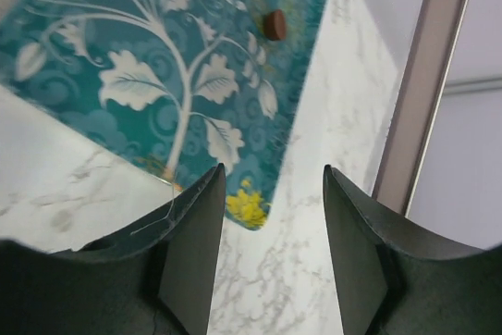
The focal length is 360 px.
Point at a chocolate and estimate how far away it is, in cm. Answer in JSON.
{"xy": [275, 21], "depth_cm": 38.9}
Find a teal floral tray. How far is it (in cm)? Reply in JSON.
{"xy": [133, 40], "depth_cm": 26.7}
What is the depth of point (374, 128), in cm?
66.9
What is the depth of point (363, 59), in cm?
65.2
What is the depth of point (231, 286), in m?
0.34
